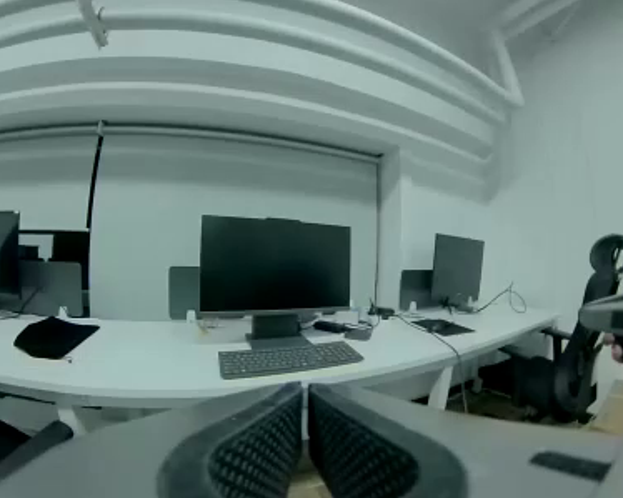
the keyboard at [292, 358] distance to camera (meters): 0.69
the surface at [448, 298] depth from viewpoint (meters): 1.48
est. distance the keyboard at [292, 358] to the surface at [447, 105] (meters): 1.95
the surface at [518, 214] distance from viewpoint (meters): 1.64
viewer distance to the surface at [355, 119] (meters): 1.47
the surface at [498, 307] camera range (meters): 1.55
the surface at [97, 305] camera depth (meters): 1.11
